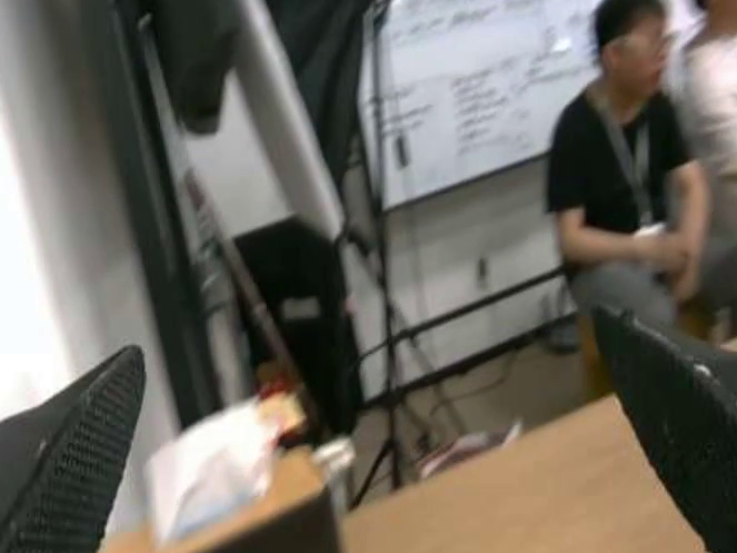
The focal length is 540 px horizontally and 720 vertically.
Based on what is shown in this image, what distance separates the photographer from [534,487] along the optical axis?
0.544m

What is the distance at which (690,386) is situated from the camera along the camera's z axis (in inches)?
3.64

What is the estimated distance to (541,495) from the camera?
531 mm

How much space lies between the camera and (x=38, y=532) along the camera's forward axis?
7.4 centimetres

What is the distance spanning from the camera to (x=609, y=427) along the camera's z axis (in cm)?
56.9

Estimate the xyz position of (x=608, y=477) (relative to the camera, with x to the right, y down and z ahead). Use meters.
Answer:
(0.219, 0.139, 0.514)

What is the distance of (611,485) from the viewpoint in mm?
504

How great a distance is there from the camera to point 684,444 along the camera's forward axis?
0.094 meters

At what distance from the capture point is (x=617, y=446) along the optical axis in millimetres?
540

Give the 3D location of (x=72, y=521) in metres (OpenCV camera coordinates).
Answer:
(-0.048, 0.030, 0.083)

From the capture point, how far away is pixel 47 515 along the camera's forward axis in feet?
0.251
